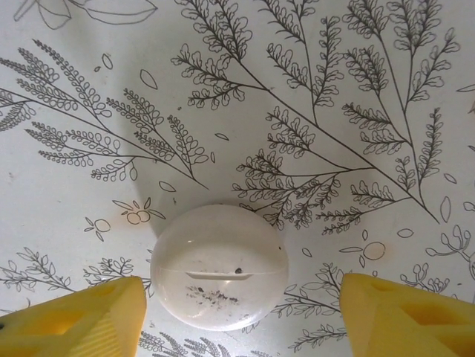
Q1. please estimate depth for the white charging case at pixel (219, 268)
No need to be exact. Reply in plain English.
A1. The distance from the camera to the white charging case at pixel (219, 268) is 9 cm.

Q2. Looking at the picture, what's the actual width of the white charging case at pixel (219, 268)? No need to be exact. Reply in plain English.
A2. Measured across, the white charging case at pixel (219, 268) comes to 5 cm.

